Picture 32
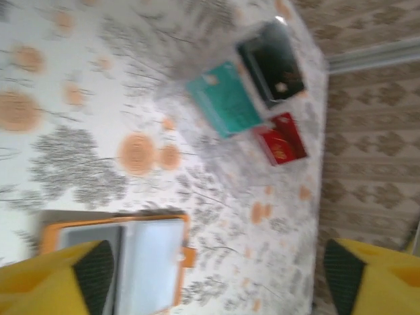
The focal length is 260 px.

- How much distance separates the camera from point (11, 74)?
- 180 mm
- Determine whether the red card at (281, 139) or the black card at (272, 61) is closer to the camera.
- The black card
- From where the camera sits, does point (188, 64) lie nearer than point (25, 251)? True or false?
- False
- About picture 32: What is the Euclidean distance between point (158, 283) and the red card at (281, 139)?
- 225 mm
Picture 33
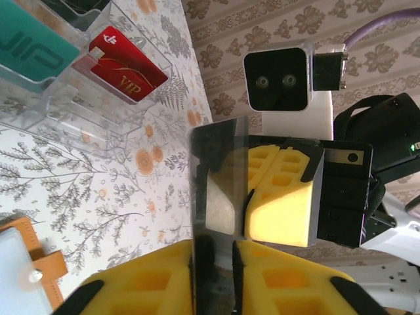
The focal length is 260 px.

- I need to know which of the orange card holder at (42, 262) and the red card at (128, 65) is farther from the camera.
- The red card
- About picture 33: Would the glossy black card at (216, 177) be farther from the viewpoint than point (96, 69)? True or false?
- False
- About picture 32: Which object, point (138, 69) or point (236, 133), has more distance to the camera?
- Point (236, 133)
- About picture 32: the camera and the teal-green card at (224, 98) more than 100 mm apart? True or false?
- True
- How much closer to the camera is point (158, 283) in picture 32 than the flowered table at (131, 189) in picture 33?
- 73 mm
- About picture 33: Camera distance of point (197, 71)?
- 660 mm
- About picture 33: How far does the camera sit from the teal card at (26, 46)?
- 188 mm
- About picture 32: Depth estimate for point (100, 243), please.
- 86 mm
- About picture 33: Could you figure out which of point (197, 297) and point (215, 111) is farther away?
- Point (215, 111)
